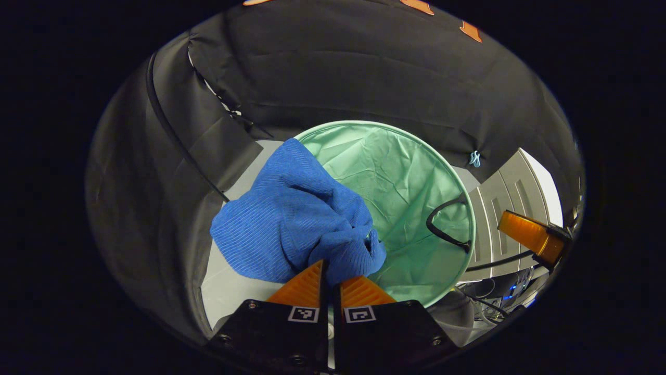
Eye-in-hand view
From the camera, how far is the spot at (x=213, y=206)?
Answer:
64.7 centimetres
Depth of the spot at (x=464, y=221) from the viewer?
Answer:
23.2 centimetres
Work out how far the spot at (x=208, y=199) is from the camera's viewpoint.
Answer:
65.1 centimetres
